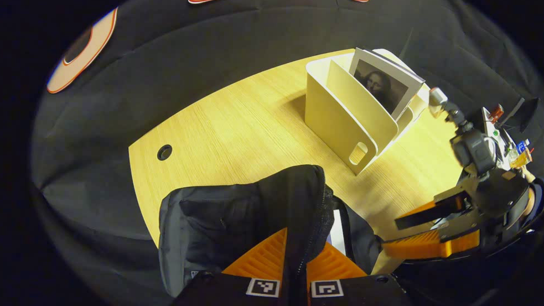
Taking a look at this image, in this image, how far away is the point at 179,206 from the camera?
0.316 metres

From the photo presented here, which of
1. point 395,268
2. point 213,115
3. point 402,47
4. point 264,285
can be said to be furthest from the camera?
point 402,47

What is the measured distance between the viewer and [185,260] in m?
0.250

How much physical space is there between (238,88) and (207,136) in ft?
0.761

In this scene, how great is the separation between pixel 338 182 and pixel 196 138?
0.408 m

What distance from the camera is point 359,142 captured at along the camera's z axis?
1.055 ft

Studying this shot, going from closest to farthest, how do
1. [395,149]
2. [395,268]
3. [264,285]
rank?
1. [264,285]
2. [395,268]
3. [395,149]

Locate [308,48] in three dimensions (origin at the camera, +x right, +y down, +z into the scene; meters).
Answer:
(0.131, -0.487, 0.593)

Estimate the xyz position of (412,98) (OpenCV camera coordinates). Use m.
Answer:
(0.276, -0.134, 0.257)

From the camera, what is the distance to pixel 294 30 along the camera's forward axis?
0.463 m

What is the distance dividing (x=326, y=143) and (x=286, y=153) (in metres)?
0.108

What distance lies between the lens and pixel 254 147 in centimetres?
45.0

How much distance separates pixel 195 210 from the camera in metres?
0.315

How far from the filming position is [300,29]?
0.469 meters

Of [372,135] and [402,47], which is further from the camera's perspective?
[402,47]

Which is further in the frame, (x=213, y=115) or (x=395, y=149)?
(x=213, y=115)

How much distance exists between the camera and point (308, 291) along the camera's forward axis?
5.8 cm

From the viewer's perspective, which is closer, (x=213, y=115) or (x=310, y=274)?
(x=310, y=274)

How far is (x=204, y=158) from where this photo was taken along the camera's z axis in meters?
0.445

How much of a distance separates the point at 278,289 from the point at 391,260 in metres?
0.395

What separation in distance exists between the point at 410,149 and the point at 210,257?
0.605m

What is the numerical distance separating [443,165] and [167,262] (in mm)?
796

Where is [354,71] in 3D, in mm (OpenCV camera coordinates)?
(190, -229, 351)
